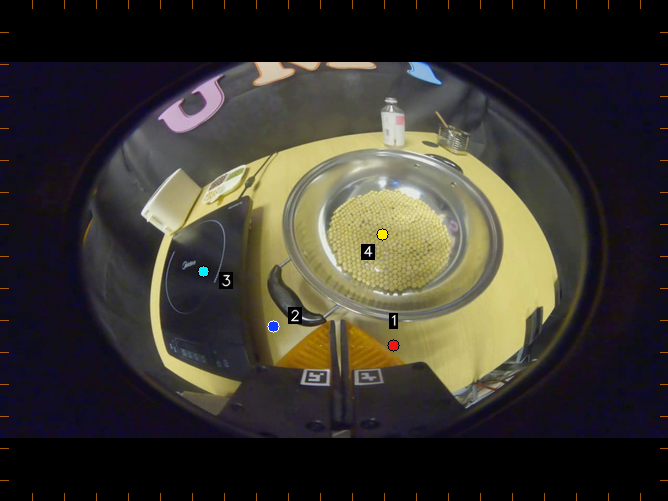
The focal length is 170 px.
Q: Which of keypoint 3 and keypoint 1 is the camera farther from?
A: keypoint 3
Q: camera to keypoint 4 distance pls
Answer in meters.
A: 0.240
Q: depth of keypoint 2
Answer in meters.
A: 0.214
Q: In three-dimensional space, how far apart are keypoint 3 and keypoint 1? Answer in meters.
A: 0.307
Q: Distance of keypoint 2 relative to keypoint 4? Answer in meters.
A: 0.226
